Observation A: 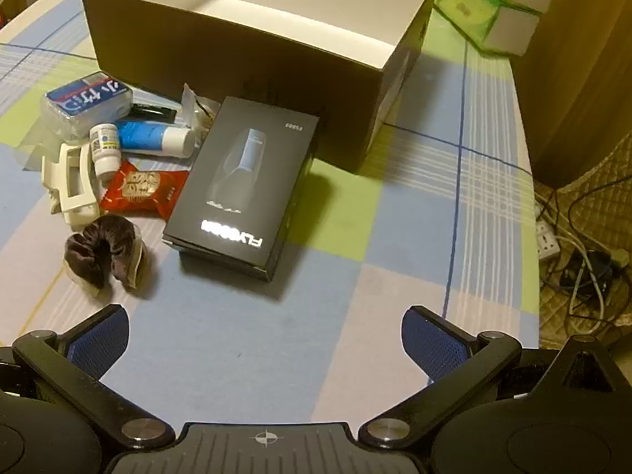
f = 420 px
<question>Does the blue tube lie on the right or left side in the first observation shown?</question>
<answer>left</answer>
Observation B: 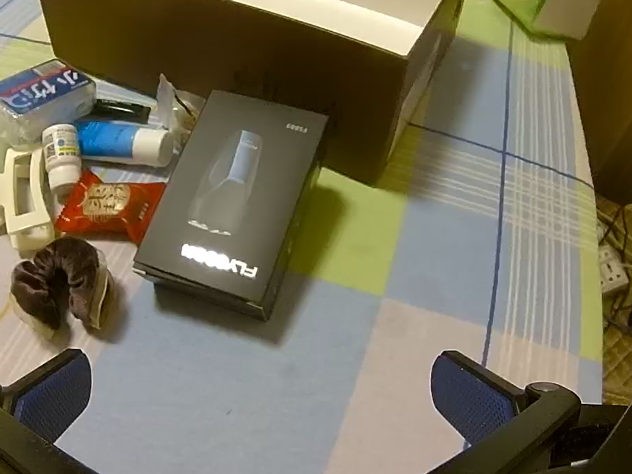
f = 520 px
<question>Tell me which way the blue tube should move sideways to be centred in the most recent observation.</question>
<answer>right</answer>
